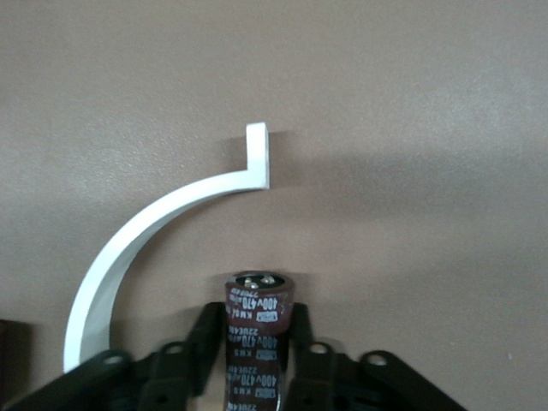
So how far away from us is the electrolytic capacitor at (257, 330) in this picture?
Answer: Maybe 0.130 m.
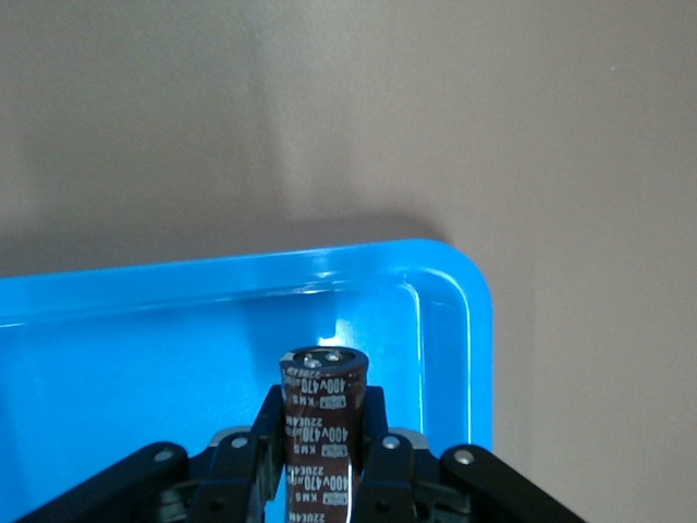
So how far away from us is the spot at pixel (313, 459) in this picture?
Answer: Maybe 0.133 m.
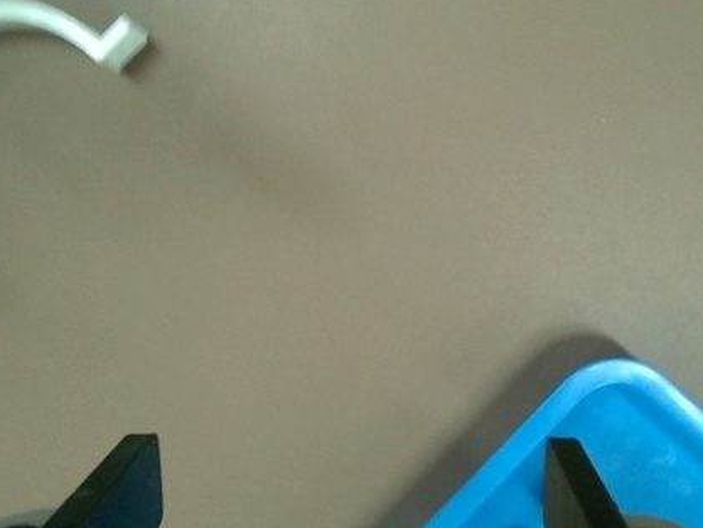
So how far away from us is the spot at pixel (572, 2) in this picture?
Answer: Maybe 0.339 m.
